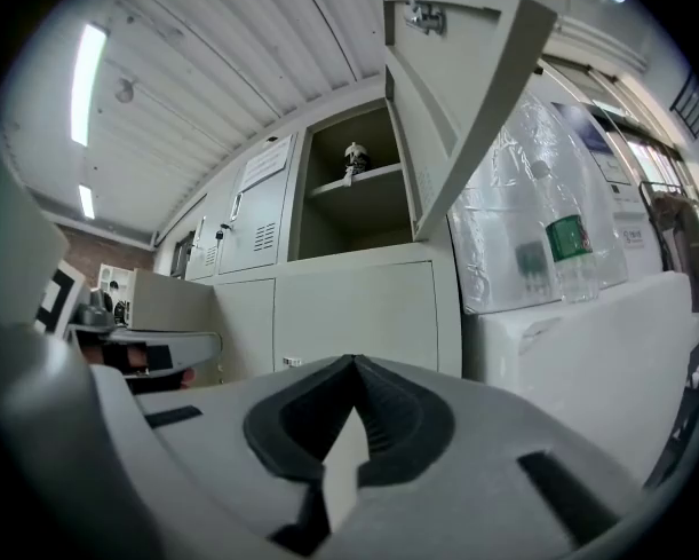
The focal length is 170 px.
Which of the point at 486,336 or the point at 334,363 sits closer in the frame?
the point at 334,363

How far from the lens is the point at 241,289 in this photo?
1.254 feet

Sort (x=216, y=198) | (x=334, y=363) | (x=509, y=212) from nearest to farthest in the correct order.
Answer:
1. (x=334, y=363)
2. (x=509, y=212)
3. (x=216, y=198)

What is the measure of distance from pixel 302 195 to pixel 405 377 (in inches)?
16.29

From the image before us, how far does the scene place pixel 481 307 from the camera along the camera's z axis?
0.691ft

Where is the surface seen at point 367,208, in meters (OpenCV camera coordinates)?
(0.053, -0.206, 0.475)

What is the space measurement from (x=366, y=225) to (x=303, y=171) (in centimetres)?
27.6

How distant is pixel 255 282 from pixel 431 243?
36.0cm

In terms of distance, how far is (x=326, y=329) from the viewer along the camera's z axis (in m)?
0.273

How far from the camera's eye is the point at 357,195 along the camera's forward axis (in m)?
0.412

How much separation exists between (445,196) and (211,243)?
68.7 cm

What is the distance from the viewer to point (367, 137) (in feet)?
1.393

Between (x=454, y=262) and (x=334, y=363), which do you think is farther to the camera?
(x=454, y=262)

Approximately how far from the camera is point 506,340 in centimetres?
14.8

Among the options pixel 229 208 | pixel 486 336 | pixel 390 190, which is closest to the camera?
pixel 486 336

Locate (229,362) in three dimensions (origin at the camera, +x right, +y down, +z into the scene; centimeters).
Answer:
(-30.8, 21.4, 37.3)

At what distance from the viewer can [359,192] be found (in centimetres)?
40.2

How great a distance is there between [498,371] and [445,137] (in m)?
0.252

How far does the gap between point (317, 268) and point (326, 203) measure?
9.24 inches

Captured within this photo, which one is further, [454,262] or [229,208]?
[229,208]

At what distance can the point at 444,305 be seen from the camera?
21.0cm

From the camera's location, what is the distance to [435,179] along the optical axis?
14.5 cm

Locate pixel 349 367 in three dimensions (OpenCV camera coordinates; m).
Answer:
(0.000, 0.053, 0.100)
